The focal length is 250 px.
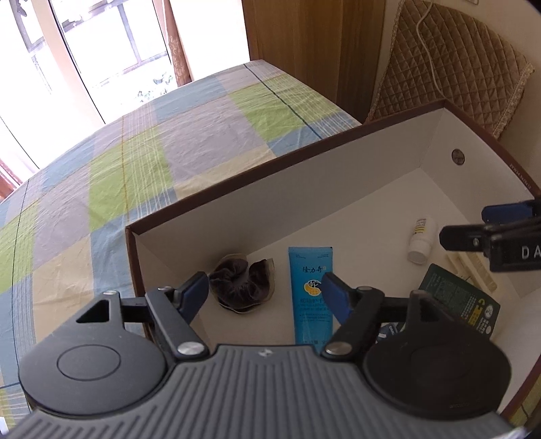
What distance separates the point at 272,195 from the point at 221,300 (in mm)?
105

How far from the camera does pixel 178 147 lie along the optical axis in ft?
1.231

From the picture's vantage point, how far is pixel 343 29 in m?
0.565

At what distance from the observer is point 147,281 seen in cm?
15.2

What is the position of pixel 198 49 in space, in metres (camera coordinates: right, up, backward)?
(-0.270, 0.672, -0.836)

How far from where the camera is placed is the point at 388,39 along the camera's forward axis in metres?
0.621

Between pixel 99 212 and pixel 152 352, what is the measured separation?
346 mm

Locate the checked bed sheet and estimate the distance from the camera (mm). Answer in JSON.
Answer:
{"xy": [135, 162], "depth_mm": 369}

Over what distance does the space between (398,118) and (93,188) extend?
0.440 m

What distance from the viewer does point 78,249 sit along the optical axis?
0.948 feet

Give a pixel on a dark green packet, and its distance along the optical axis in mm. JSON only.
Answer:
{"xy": [456, 301], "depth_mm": 175}

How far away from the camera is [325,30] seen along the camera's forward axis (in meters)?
0.546

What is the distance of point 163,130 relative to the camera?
0.406 metres

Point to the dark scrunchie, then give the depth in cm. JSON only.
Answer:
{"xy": [241, 287], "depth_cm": 21.5}

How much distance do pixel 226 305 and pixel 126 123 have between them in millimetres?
433

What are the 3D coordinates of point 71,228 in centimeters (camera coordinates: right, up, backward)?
(-30.5, -2.0, -31.1)

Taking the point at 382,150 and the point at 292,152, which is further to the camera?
the point at 382,150

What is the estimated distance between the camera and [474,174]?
0.216 metres

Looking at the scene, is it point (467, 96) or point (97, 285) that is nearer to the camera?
point (97, 285)

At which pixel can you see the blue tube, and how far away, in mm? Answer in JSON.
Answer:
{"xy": [312, 290], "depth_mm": 221}

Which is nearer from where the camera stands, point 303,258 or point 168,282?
point 168,282

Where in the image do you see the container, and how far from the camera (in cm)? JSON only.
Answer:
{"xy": [304, 176], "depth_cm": 20.1}
